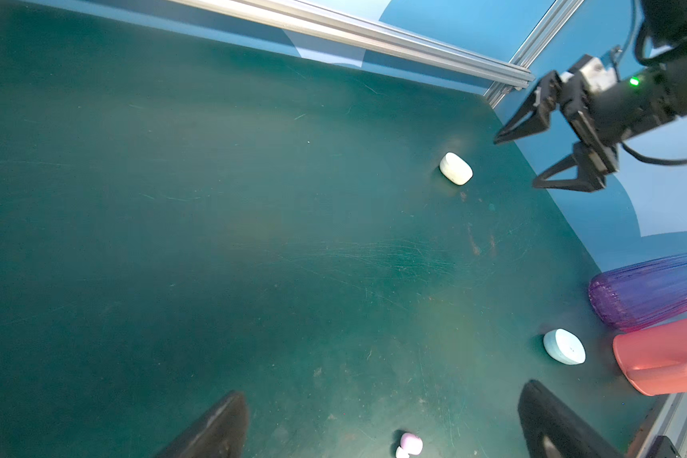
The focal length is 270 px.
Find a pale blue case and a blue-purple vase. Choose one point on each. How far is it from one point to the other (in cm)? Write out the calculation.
Pale blue case: pixel (564, 346), depth ≈ 39.0 cm
Blue-purple vase: pixel (672, 287), depth ≈ 42.6 cm
Gap in the image plane ≈ 21.2 cm
Depth gap = 42.6 - 39.0 = 3.6 cm
Total distance = √(gap in the image plane² + depth gap²) = √(21.2² + 3.6²) = 21.5 cm
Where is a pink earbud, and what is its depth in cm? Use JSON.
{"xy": [410, 444], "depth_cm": 25.7}
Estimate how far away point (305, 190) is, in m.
0.346
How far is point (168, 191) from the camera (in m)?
0.275
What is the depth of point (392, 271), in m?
0.348
